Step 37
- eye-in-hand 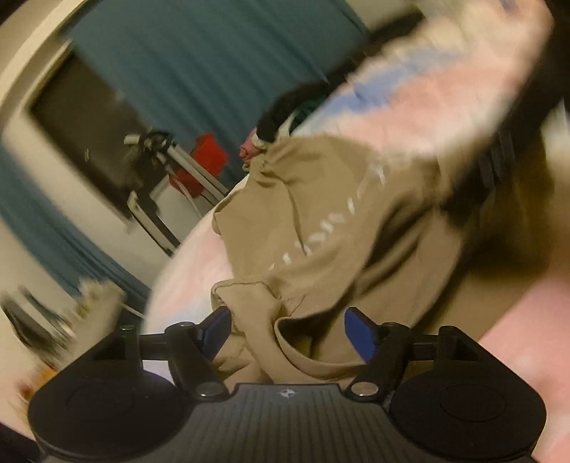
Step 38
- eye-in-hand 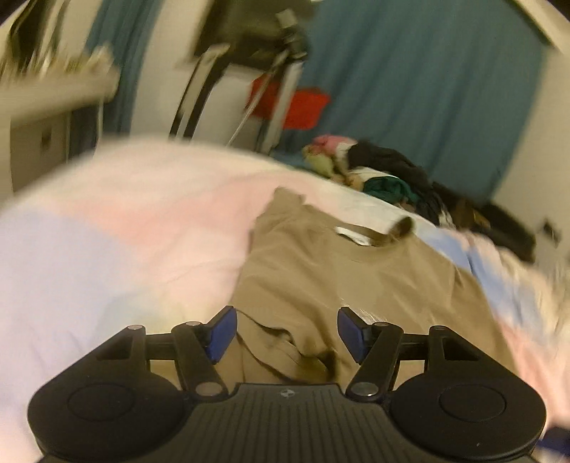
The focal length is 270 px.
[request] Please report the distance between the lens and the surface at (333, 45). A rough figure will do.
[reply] 1.2 metres
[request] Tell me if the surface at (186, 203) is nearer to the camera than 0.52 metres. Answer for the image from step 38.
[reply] Yes
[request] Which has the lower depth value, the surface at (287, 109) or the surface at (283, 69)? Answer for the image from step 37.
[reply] The surface at (287, 109)
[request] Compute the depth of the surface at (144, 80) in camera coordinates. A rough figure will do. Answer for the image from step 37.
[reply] 1.2 metres
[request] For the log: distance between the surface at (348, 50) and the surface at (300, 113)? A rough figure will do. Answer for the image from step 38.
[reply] 0.6 metres
